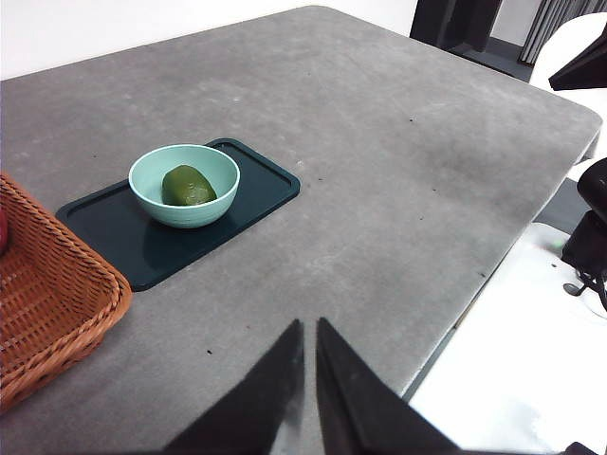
In this image, the depth of the spot at pixel (308, 211) is roughly 55.7 centimeters.
The estimated depth of the olive-green avocado at (189, 186) from the camera is 49.4 centimeters.
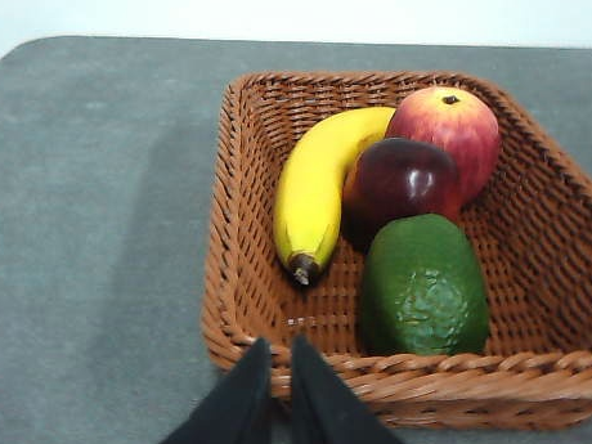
In this image, the depth of the banana at (317, 187) is roughly 32.1 centimeters.
The estimated depth of the dark maroon fruit at (407, 175) from the camera is 30.3 centimeters.
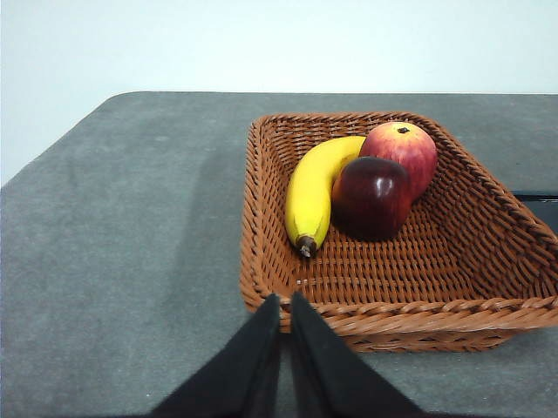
In this image, the depth of the banana at (314, 186) is roughly 32.6 centimeters.
The estimated depth of the wicker basket at (488, 245) from the camera is 28.3 centimeters.
